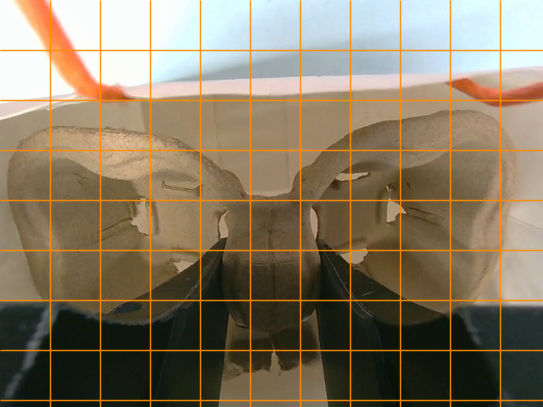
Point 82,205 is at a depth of fourteen centimetres.
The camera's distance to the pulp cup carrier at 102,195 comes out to fifteen centimetres.
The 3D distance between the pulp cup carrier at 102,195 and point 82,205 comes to one centimetre.
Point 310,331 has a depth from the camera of thirteen centimetres.
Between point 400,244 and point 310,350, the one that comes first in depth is point 310,350.
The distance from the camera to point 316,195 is eleven centimetres.
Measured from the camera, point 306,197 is eleven centimetres away.
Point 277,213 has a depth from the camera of eleven centimetres.
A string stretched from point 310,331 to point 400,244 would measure seven centimetres.
